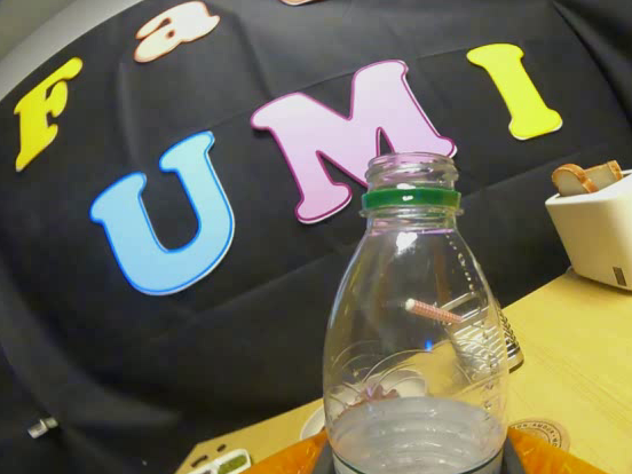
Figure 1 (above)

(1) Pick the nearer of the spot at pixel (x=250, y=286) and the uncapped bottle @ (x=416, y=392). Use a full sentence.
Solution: Between the uncapped bottle @ (x=416, y=392) and the spot at pixel (x=250, y=286), the nearer to the camera turns out to be the uncapped bottle @ (x=416, y=392).
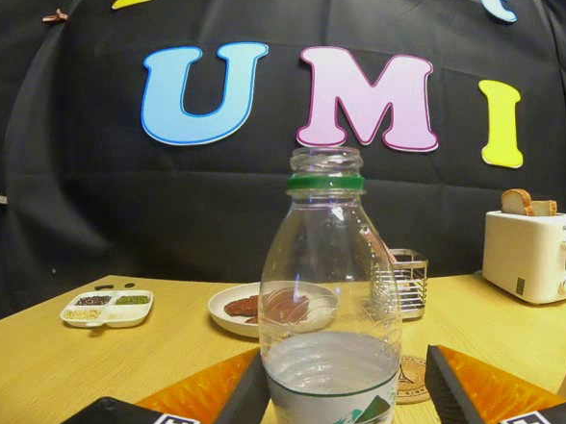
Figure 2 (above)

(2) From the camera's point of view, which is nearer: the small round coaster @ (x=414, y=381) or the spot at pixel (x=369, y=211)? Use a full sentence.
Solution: Between the small round coaster @ (x=414, y=381) and the spot at pixel (x=369, y=211), the one closer to the camera is the small round coaster @ (x=414, y=381).
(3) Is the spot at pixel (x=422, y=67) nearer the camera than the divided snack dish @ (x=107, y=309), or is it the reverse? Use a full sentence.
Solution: Of the spot at pixel (x=422, y=67) and the divided snack dish @ (x=107, y=309), the camera is closer to the divided snack dish @ (x=107, y=309).
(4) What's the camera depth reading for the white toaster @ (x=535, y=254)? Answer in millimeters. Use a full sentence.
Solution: Measured from the camera, the white toaster @ (x=535, y=254) is 362 mm away.
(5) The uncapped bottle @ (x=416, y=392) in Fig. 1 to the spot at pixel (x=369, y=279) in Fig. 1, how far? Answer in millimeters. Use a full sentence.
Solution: distance from the uncapped bottle @ (x=416, y=392) in Fig. 1 to the spot at pixel (x=369, y=279) in Fig. 1 is roughly 38 mm
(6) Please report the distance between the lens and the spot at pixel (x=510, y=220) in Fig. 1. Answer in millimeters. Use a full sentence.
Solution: The image puts the spot at pixel (x=510, y=220) in Fig. 1 at a depth of 681 mm.
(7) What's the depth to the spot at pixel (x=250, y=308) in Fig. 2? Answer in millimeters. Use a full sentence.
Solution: Seen from the camera, the spot at pixel (x=250, y=308) in Fig. 2 lies at a depth of 462 mm.
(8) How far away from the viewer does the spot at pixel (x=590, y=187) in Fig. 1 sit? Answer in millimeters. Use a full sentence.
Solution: From the lens, the spot at pixel (x=590, y=187) in Fig. 1 is about 411 mm away.
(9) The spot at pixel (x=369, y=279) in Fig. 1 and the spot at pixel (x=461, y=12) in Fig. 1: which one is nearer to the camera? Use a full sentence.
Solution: Between the spot at pixel (x=369, y=279) in Fig. 1 and the spot at pixel (x=461, y=12) in Fig. 1, the one more in the foreground is the spot at pixel (x=369, y=279) in Fig. 1.
